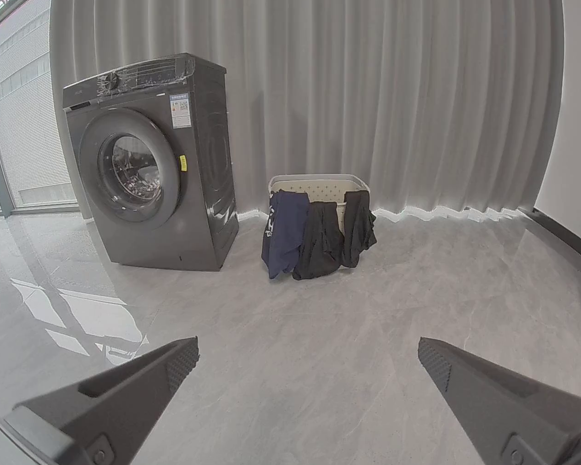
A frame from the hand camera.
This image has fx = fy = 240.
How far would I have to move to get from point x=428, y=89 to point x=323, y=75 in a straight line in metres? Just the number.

0.604

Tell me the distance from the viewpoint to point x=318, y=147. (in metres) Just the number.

1.264

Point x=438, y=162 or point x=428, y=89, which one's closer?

point x=428, y=89

